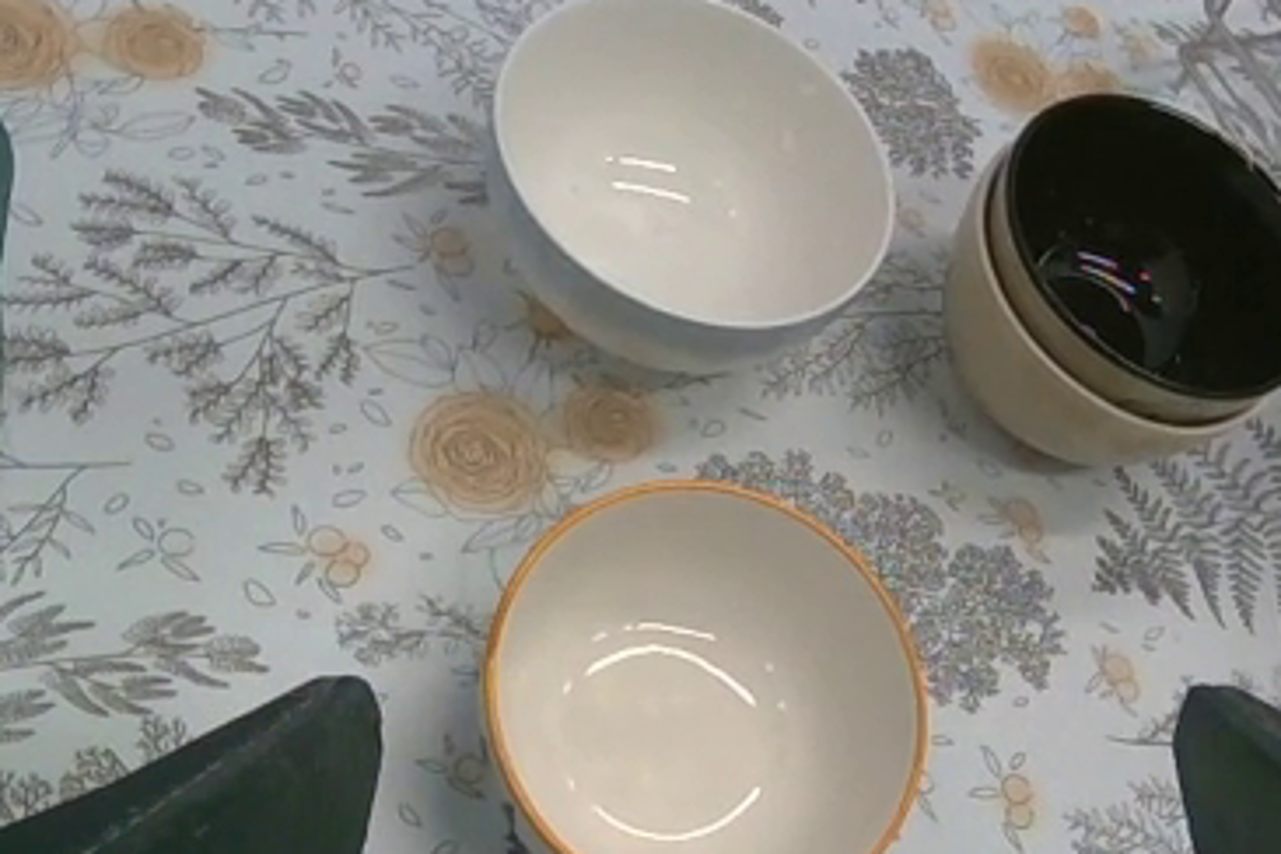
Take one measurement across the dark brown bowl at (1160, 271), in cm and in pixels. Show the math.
True size ≈ 11.0 cm
Edge pixels: (1024, 130), (1279, 385)
Size in pixels = sqrt((1279 - 1024)^2 + (385 - 130)^2) = 361 px
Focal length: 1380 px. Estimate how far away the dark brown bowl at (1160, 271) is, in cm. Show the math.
Depth = focal length * true size / size in pixels = 1380 * 11.0 / 361 = 42.0 cm
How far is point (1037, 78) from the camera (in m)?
0.55
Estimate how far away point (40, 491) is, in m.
0.34
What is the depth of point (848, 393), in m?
0.45
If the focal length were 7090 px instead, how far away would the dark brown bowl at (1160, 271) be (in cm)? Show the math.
Depth = focal length * true size / size in pixels = 7090 * 11.0 / 361 = 216.0 cm
